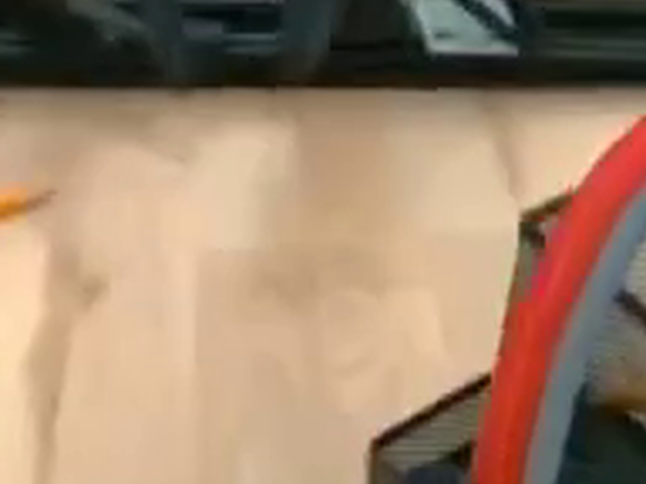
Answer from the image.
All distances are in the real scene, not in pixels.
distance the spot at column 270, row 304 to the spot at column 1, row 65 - 20.1 cm
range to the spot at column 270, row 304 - 42.1 cm
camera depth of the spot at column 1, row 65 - 53.0 cm
